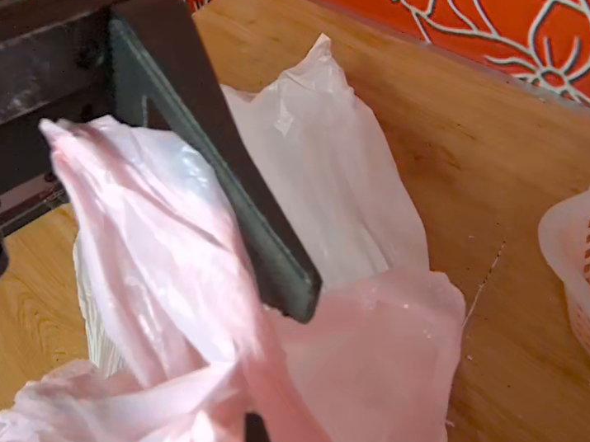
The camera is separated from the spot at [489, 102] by 25.8 inches.
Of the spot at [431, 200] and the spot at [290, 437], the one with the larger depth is the spot at [431, 200].
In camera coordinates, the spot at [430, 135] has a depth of 24.9 inches.
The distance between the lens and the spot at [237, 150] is 5.1 inches.
